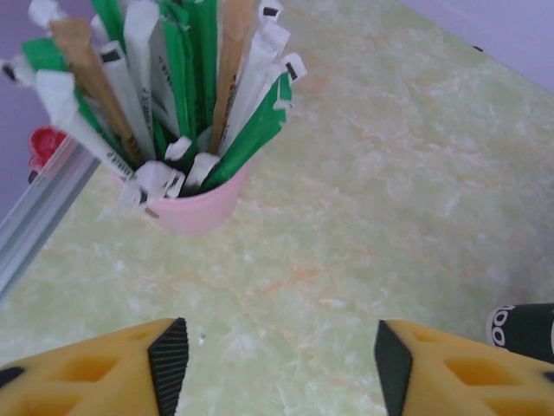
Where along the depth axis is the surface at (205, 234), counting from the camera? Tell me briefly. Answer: The surface at (205, 234) sits 0.372 m from the camera.
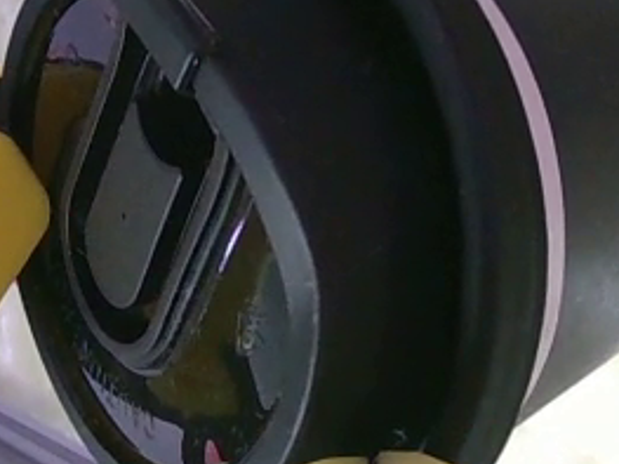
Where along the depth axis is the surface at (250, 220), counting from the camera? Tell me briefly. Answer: The surface at (250, 220) sits 0.093 m from the camera.
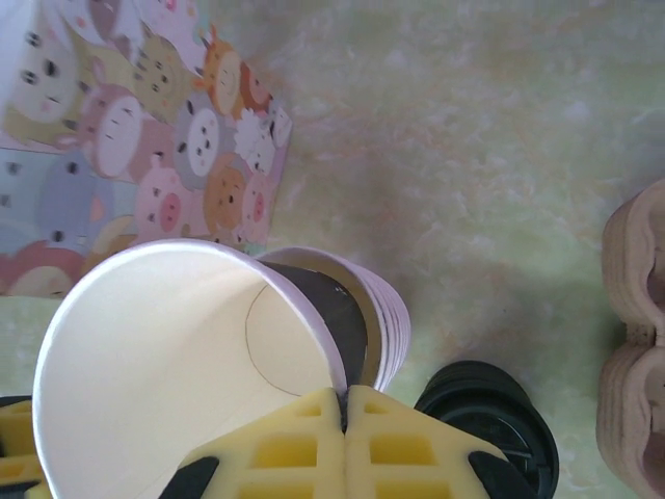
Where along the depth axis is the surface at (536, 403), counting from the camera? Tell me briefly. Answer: The surface at (536, 403) sits 0.337 m from the camera.
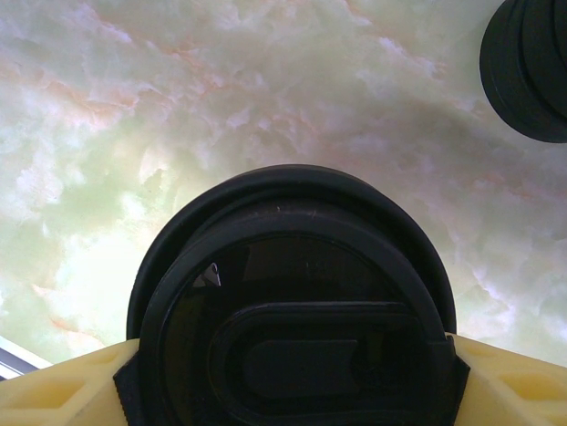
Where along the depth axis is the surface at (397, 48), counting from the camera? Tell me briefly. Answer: The surface at (397, 48) sits 0.196 m from the camera.
